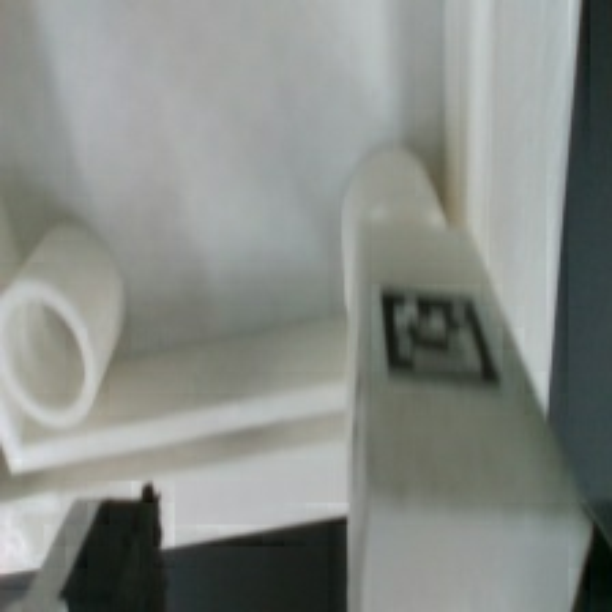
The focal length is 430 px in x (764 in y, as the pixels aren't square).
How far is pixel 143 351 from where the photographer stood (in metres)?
0.17

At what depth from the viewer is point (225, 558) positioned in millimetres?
210

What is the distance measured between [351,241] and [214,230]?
0.168 ft

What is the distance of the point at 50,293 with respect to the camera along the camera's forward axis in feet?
0.45

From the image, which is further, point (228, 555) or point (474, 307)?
point (228, 555)

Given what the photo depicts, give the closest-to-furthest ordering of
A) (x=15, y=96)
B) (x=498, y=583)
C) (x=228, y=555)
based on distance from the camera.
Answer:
(x=498, y=583)
(x=15, y=96)
(x=228, y=555)

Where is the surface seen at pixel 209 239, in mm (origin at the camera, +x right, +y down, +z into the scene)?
(-37, -13, 158)

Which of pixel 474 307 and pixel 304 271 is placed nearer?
pixel 474 307

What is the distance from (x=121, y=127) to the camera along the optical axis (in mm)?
145

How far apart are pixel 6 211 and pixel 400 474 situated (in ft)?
0.49

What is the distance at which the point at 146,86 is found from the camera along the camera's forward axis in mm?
141

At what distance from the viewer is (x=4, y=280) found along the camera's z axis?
15.2 centimetres

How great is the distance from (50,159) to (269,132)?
0.07 metres

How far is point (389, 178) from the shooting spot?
0.449 ft

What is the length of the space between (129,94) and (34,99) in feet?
0.10

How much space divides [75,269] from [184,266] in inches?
1.40

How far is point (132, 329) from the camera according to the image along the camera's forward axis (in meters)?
0.17

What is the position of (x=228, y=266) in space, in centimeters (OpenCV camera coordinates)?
(-3.1, -0.7, 16.2)

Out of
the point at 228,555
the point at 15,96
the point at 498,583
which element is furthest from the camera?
the point at 228,555

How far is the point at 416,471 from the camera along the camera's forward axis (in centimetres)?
7.8

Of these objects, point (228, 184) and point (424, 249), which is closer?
point (424, 249)

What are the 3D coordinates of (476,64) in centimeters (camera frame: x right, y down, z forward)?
(4.3, -3.5, 11.3)

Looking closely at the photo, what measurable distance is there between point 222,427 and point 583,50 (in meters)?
0.14
